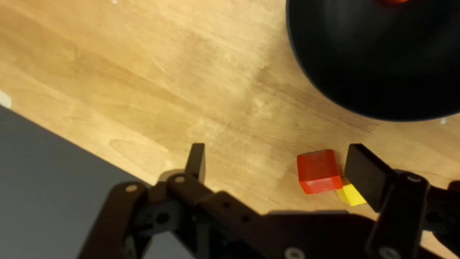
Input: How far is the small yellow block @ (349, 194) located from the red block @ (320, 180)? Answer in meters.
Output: It comes to 0.040 m.
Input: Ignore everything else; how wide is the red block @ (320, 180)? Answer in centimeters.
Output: Best guess: 4.0 cm.
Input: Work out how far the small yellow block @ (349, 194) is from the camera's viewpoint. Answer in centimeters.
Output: About 28.0 cm.
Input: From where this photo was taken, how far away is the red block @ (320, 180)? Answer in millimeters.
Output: Roughly 268 mm from the viewpoint.
